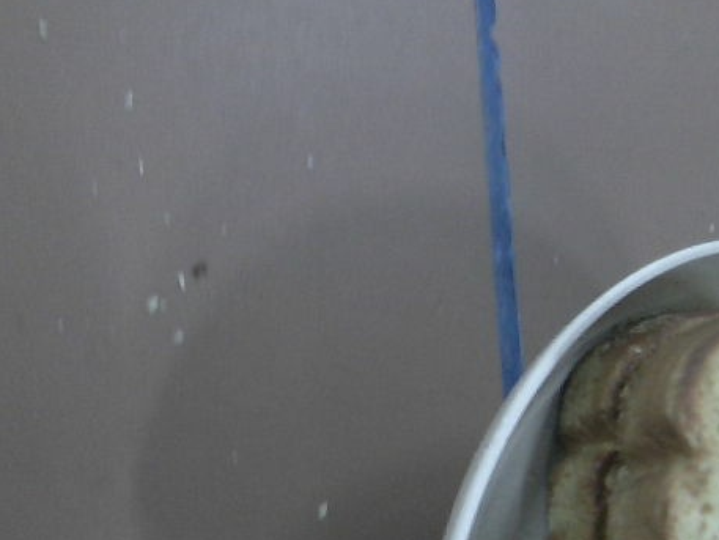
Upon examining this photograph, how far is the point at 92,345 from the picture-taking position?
21.5 centimetres

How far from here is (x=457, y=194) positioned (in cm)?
27.7

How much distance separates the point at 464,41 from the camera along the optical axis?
0.290 metres

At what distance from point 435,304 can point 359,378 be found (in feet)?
0.133

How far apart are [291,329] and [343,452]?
1.75 inches

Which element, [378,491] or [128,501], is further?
[378,491]

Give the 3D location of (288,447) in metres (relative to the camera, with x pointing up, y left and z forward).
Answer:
(-0.057, 0.023, 0.235)

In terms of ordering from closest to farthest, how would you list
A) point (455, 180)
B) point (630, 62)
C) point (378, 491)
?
point (378, 491)
point (455, 180)
point (630, 62)

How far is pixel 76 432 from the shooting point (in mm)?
210

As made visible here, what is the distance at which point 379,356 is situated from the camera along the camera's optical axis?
0.253 metres

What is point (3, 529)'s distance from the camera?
0.652 ft

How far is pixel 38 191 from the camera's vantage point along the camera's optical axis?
8.50 inches

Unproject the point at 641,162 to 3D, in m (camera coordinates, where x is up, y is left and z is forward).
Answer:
(0.047, -0.123, 0.318)

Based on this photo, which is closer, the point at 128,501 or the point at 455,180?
the point at 128,501

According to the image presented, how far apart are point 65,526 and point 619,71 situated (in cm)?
27.8

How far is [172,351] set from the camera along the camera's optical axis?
0.735 feet

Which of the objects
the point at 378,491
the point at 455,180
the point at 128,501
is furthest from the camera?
the point at 455,180

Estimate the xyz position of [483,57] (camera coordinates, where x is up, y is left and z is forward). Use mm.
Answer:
(85, -50, 293)

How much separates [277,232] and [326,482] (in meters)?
0.084

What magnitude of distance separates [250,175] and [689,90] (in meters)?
0.219

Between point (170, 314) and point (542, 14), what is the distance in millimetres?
198

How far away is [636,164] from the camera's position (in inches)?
12.46

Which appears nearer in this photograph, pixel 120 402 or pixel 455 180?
pixel 120 402
